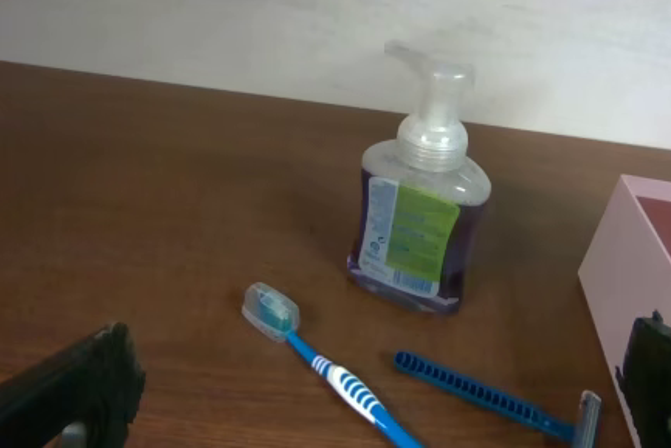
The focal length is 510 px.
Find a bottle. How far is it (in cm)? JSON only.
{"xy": [426, 186], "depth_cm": 29.1}
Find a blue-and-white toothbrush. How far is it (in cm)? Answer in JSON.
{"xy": [268, 307], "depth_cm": 30.1}
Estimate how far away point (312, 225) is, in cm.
40.9
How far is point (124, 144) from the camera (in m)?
0.478
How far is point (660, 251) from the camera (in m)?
0.275
